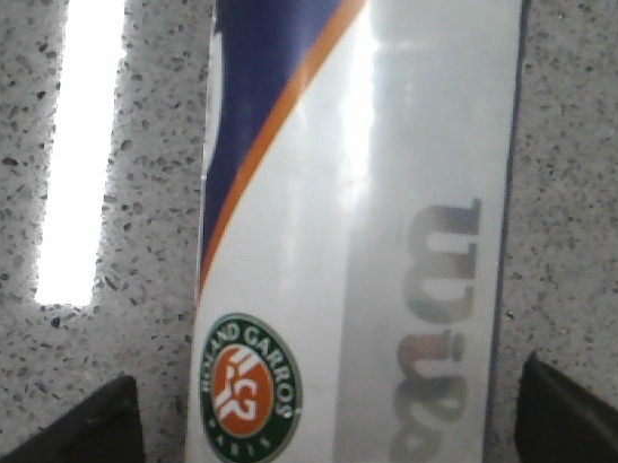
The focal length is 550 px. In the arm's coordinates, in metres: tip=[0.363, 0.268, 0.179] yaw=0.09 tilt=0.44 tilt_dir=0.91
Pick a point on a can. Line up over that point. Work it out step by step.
Can: pixel (359, 132)
Spot straight below the gripper: (333, 410)
Gap right in the picture ≈ 0.000 m
Gap up in the picture ≈ 0.054 m
Picture right, in the arm's axes = (cos(yaw), sin(yaw)) = (cos(0.09), sin(0.09)) = (0.996, 0.090)
Picture up, in the arm's axes = (-sin(yaw), cos(yaw)) = (-0.090, 0.996)
Move = gap right * picture right + gap up * picture up = 0.000 * (0.996, 0.090) + 0.054 * (-0.090, 0.996) = (-0.005, 0.054) m
Target = tip + move = (0.363, 0.268) + (-0.005, 0.054) = (0.358, 0.322) m
Length of the move = sqrt((-0.005)^2 + 0.054^2) = 0.054 m
Already lined up (within 0.02 m)? 0.054 >= 0.02, so no
